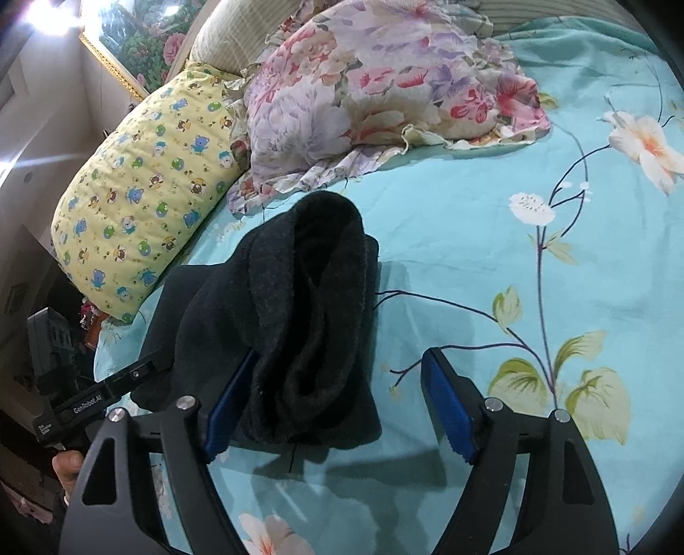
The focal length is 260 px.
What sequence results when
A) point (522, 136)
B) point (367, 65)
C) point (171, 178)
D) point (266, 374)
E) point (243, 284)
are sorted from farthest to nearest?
point (171, 178)
point (367, 65)
point (522, 136)
point (243, 284)
point (266, 374)

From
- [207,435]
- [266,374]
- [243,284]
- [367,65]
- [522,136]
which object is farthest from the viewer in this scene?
[367,65]

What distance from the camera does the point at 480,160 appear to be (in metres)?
0.174

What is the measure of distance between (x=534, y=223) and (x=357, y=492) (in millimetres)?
184

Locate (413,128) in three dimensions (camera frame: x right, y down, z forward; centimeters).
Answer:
(6.6, -13.9, 20.2)

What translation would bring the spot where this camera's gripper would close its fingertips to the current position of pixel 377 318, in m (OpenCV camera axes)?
(0.022, -0.014, 0.032)

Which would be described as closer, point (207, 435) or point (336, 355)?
point (207, 435)

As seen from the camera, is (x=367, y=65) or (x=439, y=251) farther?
(x=367, y=65)

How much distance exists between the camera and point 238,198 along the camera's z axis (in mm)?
413

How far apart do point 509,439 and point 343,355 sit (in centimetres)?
7.2

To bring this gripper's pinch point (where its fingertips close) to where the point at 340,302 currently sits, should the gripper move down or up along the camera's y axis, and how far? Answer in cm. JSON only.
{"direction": "up", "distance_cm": 2.8}

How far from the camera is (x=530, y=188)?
138 millimetres

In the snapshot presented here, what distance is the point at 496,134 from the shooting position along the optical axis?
0.182m

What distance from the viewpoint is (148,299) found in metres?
0.395

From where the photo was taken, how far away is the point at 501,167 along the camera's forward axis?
16.0cm

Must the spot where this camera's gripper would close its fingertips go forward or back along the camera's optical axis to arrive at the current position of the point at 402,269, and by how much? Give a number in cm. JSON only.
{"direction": "forward", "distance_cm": 4.0}

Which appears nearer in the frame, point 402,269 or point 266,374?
point 266,374

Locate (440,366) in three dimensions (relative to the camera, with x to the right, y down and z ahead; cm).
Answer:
(4.0, 3.3, 9.5)

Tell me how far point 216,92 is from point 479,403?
582mm

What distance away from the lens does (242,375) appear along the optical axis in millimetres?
91

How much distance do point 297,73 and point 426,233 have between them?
271 millimetres

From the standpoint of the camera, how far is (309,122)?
26.6 cm

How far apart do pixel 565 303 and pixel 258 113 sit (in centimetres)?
41.3

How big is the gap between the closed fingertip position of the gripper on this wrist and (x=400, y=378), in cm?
3.5

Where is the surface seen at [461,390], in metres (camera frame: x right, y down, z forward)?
(0.042, 0.038, 0.079)

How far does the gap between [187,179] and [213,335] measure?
373 mm

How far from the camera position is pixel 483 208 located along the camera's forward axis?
15.3 centimetres
